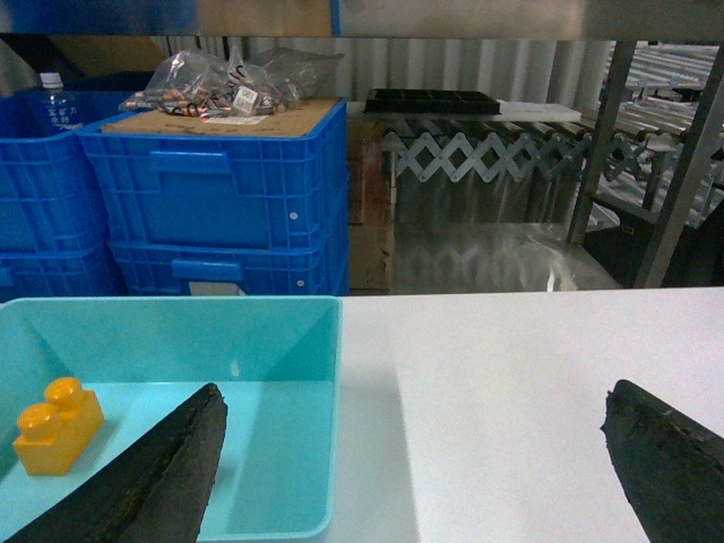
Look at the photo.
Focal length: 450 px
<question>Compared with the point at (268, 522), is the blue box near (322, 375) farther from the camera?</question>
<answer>Yes</answer>
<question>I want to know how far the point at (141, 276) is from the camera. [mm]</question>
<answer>689</answer>
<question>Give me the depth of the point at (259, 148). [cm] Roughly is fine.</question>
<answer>58</answer>
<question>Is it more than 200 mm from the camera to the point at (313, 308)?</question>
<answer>Yes</answer>
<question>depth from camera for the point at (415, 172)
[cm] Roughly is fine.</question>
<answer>151</answer>
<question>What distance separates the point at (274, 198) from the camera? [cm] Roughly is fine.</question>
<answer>62</answer>
